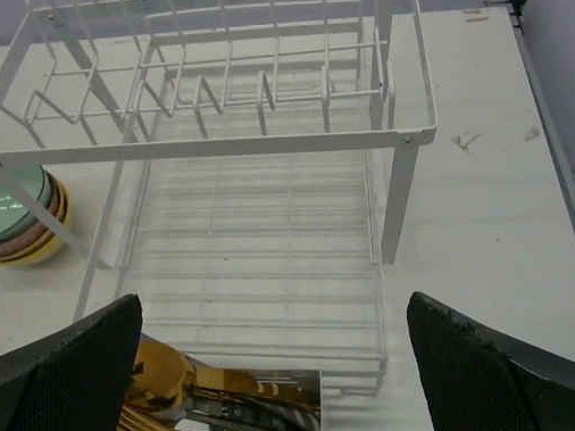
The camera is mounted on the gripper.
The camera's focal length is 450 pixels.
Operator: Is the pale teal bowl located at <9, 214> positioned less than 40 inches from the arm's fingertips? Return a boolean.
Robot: True
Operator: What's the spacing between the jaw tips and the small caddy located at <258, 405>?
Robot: About 20.7 centimeters from the small caddy located at <258, 405>.
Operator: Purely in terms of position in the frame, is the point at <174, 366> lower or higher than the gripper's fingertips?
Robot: In the frame, the point at <174, 366> appears lower than the gripper's fingertips.
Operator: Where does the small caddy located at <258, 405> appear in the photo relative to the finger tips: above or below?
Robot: The small caddy located at <258, 405> appears below the finger tips in the photo.
